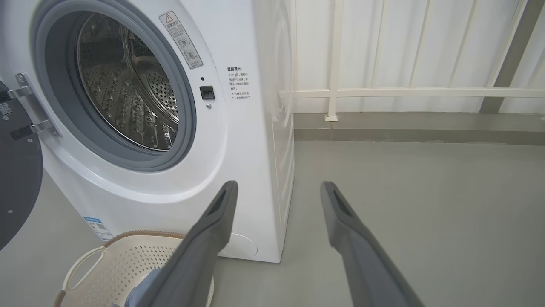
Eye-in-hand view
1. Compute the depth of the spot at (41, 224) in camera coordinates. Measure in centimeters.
Roughly 74.4 centimeters.
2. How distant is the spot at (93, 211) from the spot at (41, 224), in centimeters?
The distance is about 44.1 centimeters.
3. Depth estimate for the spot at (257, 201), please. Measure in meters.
Depth: 0.416 meters.
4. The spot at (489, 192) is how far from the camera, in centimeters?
I'd estimate 66.9 centimeters.
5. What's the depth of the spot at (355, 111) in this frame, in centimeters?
About 116.7 centimeters.
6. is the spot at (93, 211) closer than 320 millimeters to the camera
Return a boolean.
False
